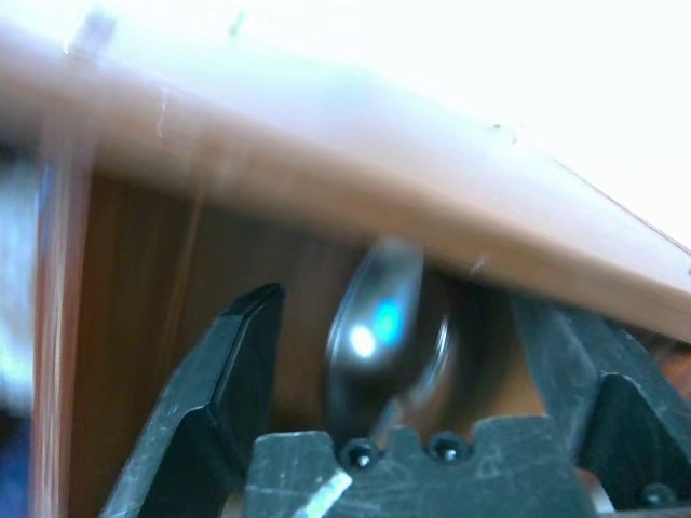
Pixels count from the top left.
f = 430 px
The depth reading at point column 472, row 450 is 2.4 inches.
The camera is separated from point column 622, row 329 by 3.2 inches.
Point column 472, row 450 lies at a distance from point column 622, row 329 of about 1.7 inches.
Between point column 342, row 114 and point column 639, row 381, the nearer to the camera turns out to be point column 639, row 381.
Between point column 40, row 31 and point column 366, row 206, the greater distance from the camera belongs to point column 40, row 31.
